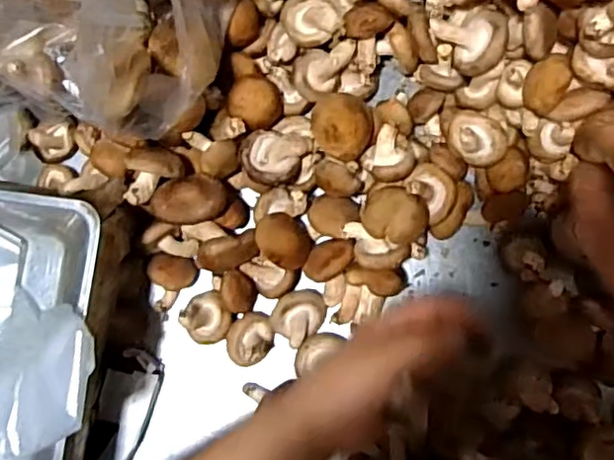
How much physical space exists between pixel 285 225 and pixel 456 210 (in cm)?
13.6

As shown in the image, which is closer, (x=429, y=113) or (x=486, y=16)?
(x=486, y=16)

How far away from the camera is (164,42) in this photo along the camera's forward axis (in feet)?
1.472

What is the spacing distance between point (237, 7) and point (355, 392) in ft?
1.023

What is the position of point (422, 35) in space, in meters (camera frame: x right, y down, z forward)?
(0.089, -0.150, 0.463)

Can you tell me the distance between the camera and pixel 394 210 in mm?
468

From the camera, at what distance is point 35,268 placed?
0.433 metres

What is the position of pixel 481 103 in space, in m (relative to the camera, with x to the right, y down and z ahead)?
(0.137, -0.101, 0.478)

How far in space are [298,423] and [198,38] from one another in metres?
0.265

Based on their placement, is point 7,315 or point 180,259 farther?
point 180,259

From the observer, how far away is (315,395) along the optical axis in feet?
1.187

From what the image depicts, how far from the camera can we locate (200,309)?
50.7 cm

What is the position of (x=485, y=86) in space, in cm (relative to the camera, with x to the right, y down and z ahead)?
(13.9, -11.3, 47.2)

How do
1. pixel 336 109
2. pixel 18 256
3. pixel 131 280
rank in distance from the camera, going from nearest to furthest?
1. pixel 18 256
2. pixel 336 109
3. pixel 131 280

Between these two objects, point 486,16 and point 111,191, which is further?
point 111,191

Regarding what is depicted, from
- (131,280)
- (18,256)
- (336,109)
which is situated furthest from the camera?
(131,280)

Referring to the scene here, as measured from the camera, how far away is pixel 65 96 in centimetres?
43.1

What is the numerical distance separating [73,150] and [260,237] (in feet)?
0.633

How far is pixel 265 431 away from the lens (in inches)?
14.25

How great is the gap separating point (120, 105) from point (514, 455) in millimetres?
399

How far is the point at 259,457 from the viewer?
0.360 metres

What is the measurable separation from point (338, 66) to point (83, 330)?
0.274 m

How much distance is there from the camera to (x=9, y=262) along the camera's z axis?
0.424m
